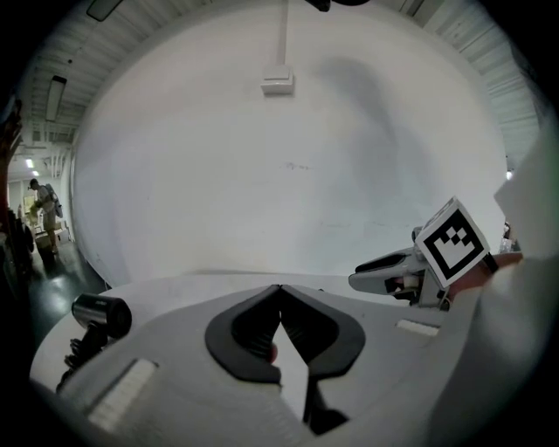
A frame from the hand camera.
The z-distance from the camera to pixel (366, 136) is 29.4 cm.
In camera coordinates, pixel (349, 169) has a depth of 31.9 cm.
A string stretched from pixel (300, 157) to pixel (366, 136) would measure 20.5 cm.
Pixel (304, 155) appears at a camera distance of 32.4 cm.
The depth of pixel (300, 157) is 32.6 cm.
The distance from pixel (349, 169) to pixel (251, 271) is 41.5 cm.
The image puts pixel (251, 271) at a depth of 39.9 cm.
